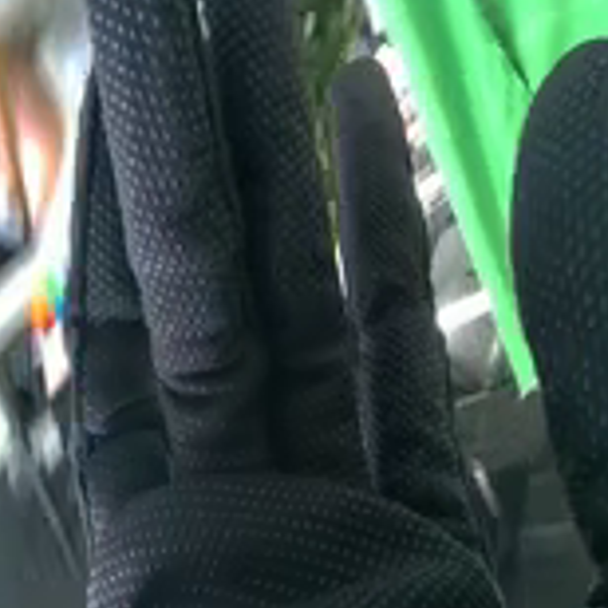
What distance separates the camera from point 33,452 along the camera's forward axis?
652 mm

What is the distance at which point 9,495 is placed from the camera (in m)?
0.65

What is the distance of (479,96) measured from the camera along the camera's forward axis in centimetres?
115.2

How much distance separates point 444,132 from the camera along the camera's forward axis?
1.11 metres

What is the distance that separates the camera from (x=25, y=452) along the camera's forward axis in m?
0.65

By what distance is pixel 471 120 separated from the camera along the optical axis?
1.14 metres
